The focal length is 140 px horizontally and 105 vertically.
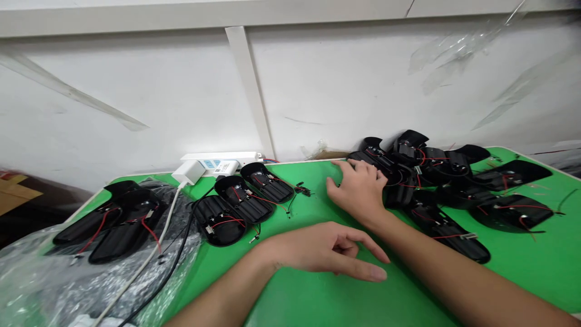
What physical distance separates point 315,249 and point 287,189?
15.6cm

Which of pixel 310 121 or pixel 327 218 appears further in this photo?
pixel 310 121

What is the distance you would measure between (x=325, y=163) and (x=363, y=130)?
0.154 meters

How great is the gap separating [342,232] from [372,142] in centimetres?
32.6

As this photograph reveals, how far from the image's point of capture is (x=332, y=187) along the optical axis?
274 millimetres

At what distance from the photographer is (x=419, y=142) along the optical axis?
379 mm

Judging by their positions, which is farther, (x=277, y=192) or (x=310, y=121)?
(x=310, y=121)

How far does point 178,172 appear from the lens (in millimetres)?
308

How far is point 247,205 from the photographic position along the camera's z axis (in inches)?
10.83

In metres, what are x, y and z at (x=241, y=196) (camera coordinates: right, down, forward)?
(-0.108, 0.089, 0.296)

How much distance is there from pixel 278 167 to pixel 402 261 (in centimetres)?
31.7

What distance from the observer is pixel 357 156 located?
36.5 cm

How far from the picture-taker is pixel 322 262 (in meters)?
0.148

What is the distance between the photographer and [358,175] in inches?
10.27

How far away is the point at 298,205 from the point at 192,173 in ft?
0.865

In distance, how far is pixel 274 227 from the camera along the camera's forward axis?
0.268 meters

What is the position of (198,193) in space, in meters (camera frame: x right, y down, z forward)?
(-0.219, 0.092, 0.329)

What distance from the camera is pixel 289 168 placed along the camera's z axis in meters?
0.381

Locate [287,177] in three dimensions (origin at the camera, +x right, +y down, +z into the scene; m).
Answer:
(-0.016, 0.046, 0.356)

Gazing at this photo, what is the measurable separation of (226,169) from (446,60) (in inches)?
19.61
